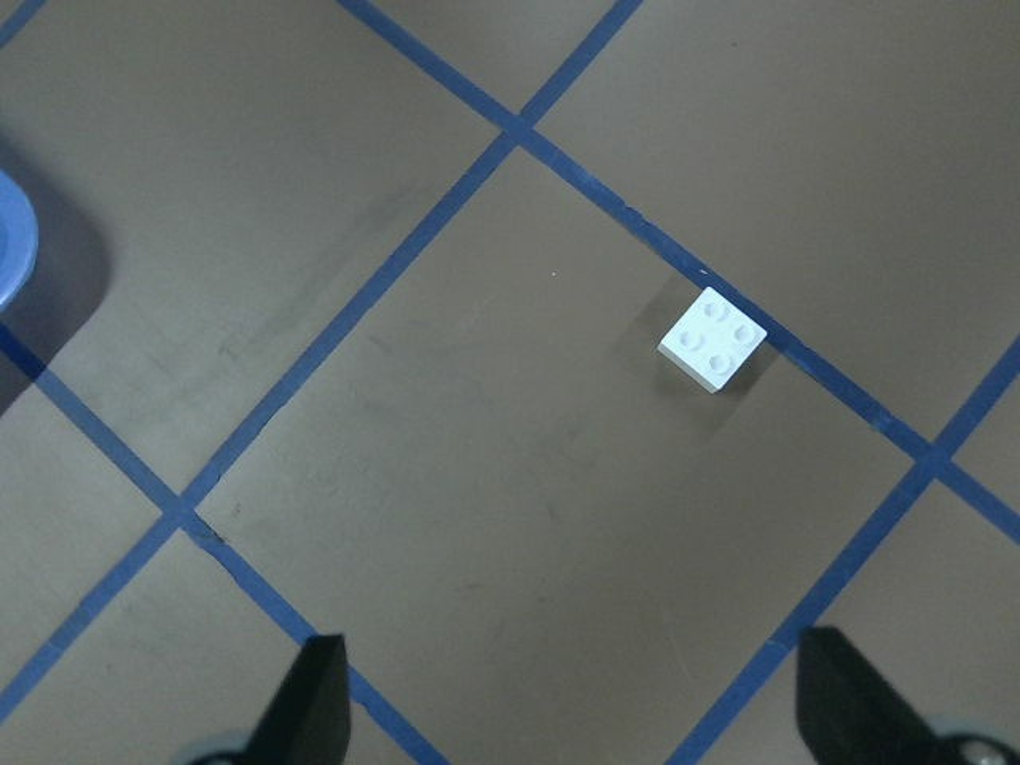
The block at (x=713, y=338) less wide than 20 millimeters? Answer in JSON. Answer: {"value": false}
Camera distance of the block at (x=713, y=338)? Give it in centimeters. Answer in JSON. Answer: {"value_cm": 31.2}
